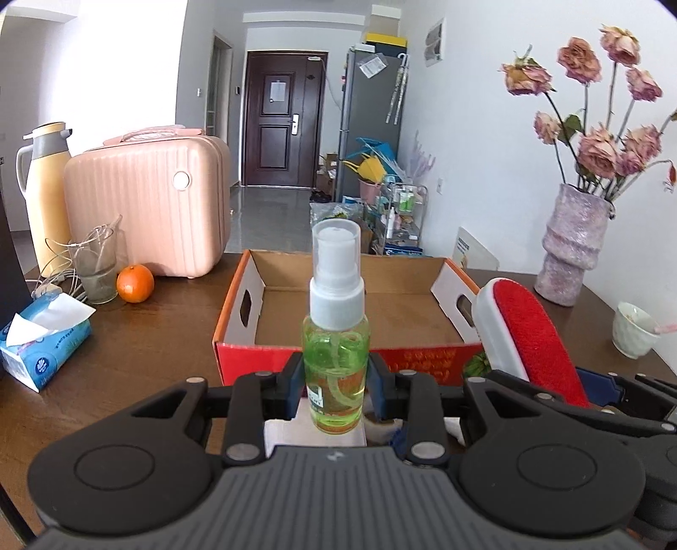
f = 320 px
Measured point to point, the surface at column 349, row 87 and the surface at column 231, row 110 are 1.88 m apart.
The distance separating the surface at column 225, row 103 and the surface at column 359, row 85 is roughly 1.84 m.
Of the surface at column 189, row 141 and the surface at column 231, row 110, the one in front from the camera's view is the surface at column 189, row 141.
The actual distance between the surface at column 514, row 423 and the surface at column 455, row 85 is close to 1.96 m.
